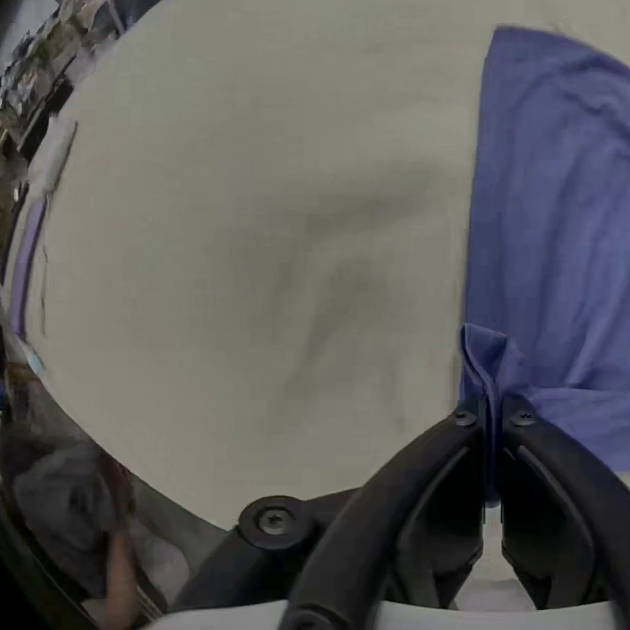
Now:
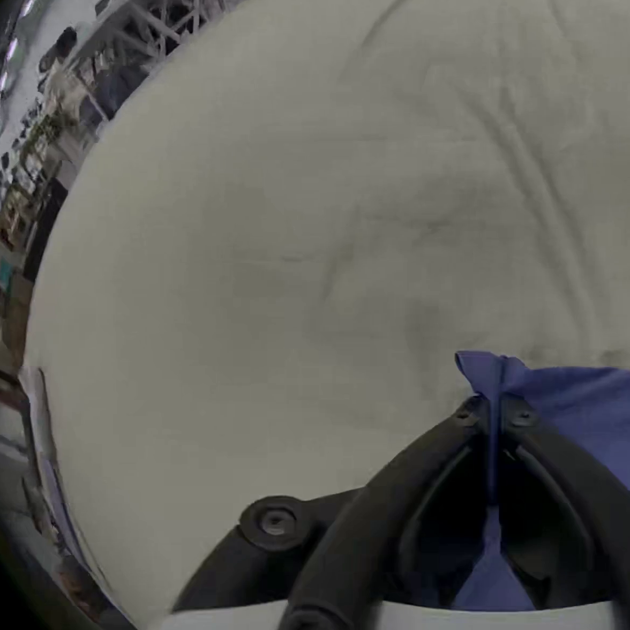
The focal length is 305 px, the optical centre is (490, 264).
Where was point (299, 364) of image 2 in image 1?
[434, 21]
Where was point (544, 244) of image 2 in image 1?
[560, 21]
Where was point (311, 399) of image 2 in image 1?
[441, 30]
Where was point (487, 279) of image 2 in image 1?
[534, 21]
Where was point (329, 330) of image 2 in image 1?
[454, 15]
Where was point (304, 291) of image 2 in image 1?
[438, 5]
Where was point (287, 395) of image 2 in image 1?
[425, 28]
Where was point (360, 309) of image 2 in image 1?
[471, 13]
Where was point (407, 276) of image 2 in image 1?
[495, 11]
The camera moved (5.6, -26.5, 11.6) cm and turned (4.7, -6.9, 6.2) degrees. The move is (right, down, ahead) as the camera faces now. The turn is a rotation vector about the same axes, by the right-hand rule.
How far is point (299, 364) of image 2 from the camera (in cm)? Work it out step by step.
Same point in image 1: (434, 21)
Lens distortion: too large to triangulate
Depth by eye ≈ 14.1 cm
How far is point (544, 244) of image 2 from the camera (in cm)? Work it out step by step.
Same point in image 1: (560, 21)
Lens distortion: too large to triangulate
Depth by eye ≈ 18.2 cm
